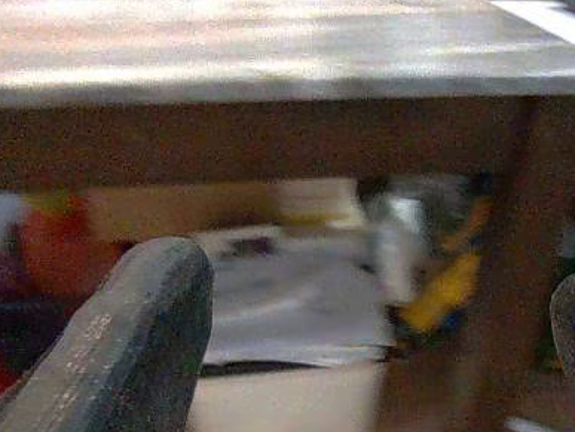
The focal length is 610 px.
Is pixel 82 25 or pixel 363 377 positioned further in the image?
pixel 363 377

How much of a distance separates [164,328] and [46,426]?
0.020 meters

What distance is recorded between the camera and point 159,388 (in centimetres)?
7.7

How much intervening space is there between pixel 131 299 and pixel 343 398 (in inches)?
35.70

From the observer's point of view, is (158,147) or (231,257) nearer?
(158,147)

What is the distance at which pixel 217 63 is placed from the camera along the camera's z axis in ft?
1.495

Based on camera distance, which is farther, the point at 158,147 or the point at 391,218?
the point at 391,218

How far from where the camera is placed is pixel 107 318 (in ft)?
0.249

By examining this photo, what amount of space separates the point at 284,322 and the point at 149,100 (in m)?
0.538

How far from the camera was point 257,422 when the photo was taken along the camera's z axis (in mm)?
949

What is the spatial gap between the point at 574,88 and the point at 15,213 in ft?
3.098

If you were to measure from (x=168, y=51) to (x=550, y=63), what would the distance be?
0.986 ft

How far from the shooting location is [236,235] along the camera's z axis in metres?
0.991

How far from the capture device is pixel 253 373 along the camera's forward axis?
0.882 m

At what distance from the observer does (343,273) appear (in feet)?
3.262

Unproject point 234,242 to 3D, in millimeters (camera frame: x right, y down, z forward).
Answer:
(-84, 44, 998)

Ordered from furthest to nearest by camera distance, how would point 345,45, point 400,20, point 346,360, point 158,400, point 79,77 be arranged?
point 346,360 > point 400,20 > point 345,45 > point 79,77 > point 158,400

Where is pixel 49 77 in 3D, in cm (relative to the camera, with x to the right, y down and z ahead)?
(-15.7, -9.1, 42.6)

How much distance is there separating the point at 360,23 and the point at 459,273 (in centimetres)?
49.4

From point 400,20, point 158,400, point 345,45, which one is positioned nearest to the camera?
point 158,400

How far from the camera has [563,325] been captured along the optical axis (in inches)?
3.84

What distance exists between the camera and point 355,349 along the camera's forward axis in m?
0.873

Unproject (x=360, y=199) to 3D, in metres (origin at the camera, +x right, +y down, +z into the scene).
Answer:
(0.140, -0.031, 1.147)
